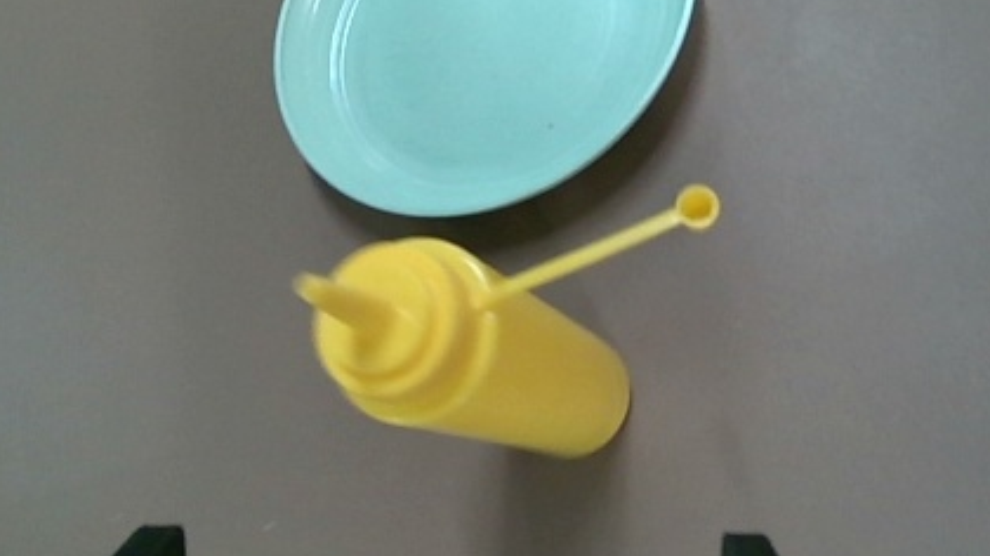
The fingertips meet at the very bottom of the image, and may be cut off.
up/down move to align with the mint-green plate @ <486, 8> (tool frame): up 0.13 m
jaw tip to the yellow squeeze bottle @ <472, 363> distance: 0.06 m
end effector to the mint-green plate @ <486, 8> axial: 0.27 m
